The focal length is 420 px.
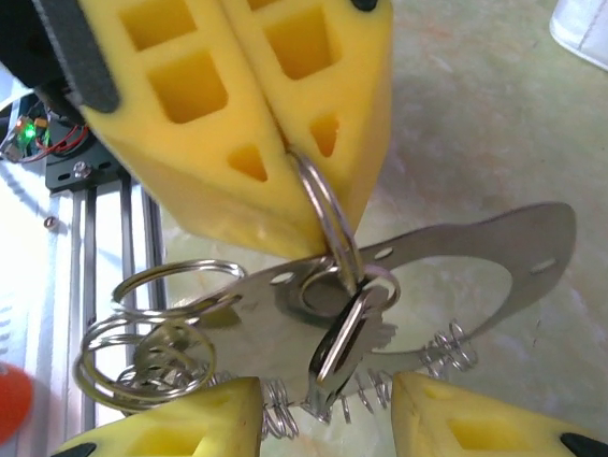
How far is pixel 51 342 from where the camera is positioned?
0.292 m

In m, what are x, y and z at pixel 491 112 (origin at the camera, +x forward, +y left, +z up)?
(0.341, -0.156, 0.096)

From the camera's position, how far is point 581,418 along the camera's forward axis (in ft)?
0.735

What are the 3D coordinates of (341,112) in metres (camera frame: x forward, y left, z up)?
(0.063, -0.006, 0.017)

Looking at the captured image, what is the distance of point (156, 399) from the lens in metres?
0.101

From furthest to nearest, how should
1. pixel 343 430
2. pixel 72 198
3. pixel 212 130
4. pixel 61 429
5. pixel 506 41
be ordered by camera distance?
1. pixel 506 41
2. pixel 72 198
3. pixel 61 429
4. pixel 343 430
5. pixel 212 130

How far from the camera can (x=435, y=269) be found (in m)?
0.279

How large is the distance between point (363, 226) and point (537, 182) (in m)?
0.134

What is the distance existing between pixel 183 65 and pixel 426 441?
0.227 feet

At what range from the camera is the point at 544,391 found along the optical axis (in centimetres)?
23.3

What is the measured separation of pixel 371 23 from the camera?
6.5 centimetres

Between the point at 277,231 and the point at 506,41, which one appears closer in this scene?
the point at 277,231

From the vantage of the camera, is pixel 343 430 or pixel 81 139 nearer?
pixel 343 430

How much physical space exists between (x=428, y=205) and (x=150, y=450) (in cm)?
26.7

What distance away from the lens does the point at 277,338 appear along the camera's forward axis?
3.75 inches

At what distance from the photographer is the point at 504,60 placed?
368 millimetres

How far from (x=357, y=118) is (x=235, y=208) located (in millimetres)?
23

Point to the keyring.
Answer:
(318, 203)
